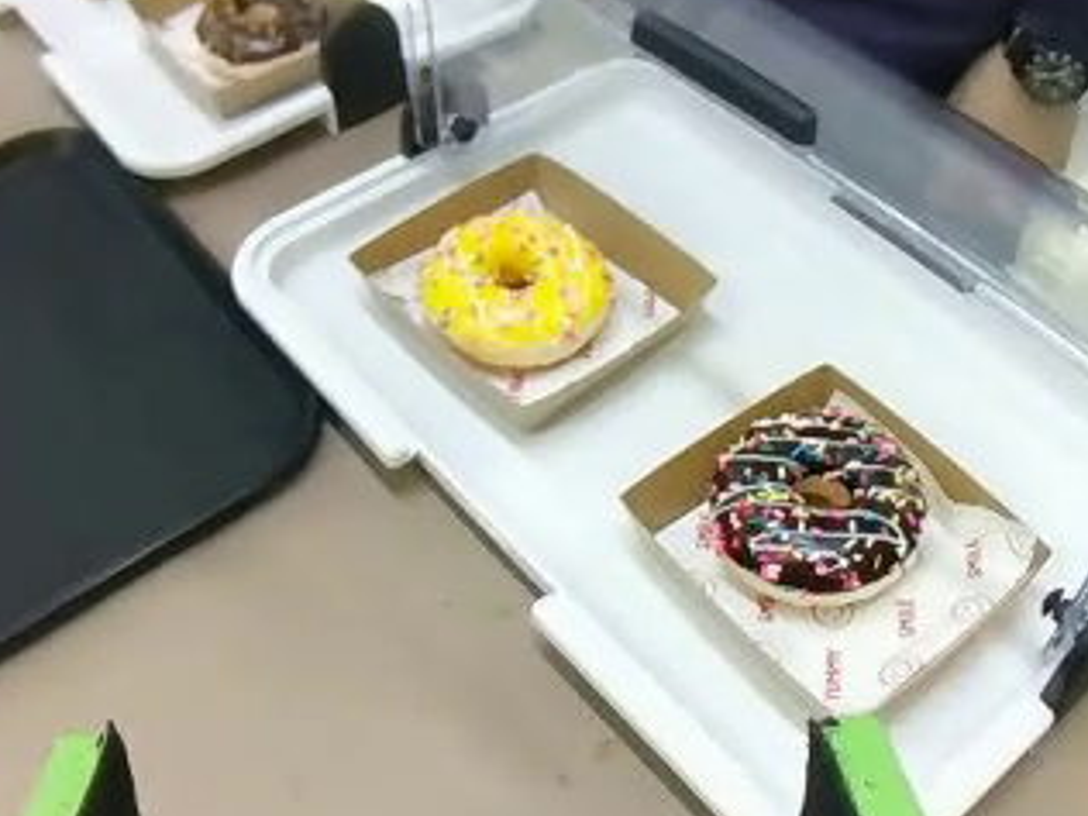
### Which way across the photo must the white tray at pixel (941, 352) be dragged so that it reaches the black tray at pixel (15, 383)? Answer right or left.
left

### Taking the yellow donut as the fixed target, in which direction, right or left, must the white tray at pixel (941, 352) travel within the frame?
left

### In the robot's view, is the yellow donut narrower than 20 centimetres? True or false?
True

